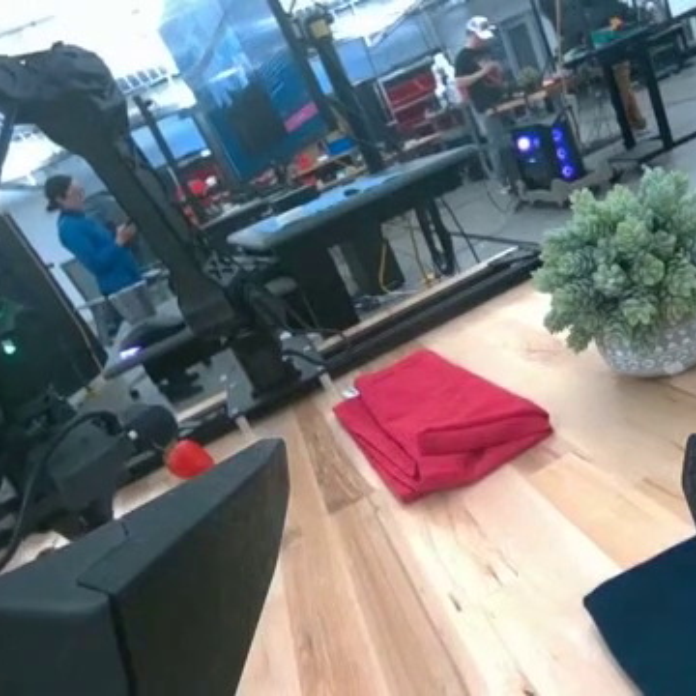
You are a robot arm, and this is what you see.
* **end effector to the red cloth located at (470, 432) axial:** 31.7 centimeters
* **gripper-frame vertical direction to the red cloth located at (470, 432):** down
